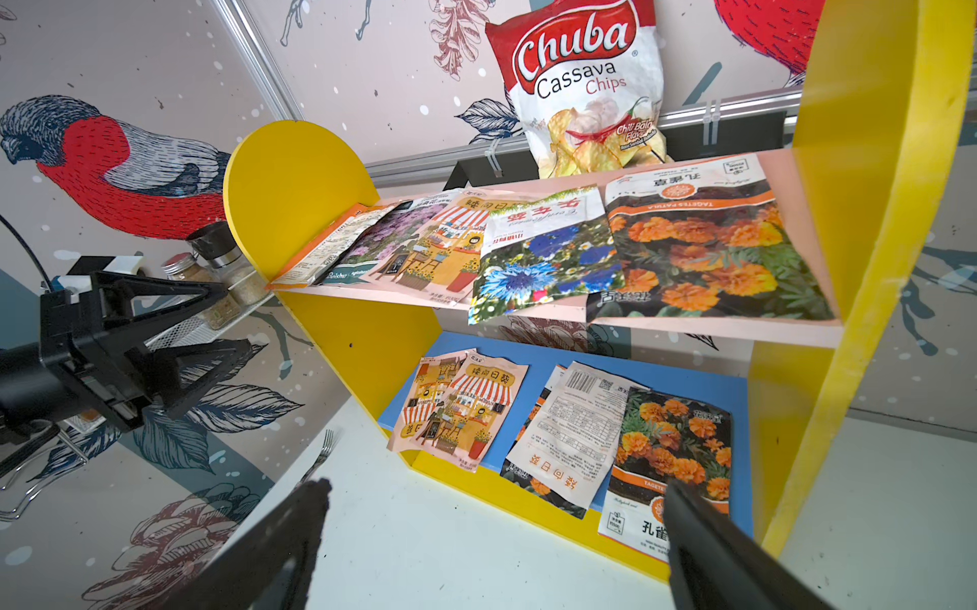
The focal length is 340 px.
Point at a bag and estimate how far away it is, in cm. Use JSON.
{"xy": [578, 58], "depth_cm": 36.2}
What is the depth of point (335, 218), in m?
0.469
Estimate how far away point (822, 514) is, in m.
0.424
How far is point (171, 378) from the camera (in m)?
0.303
